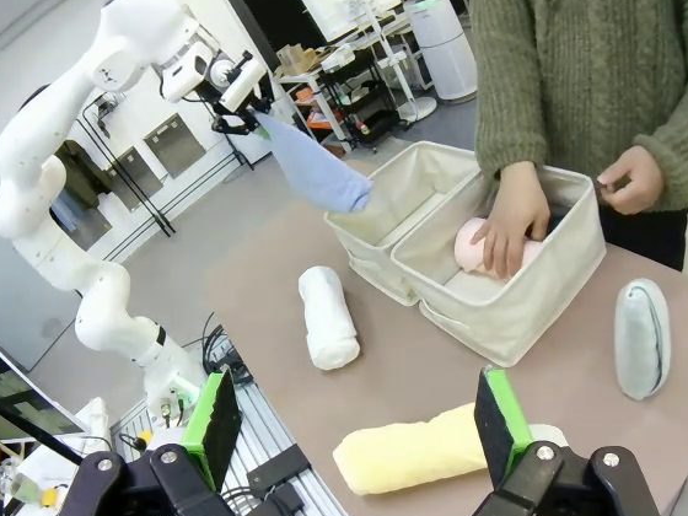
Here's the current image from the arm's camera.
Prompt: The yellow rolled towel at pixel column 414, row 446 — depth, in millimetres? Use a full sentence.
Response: The estimated depth of the yellow rolled towel at pixel column 414, row 446 from the camera is 508 mm.

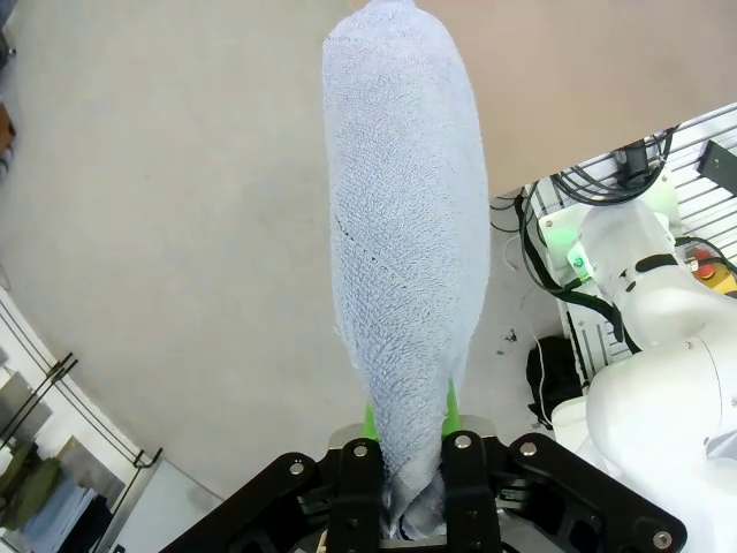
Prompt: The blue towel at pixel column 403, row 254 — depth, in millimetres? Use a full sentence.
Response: The estimated depth of the blue towel at pixel column 403, row 254 from the camera is 138 mm.

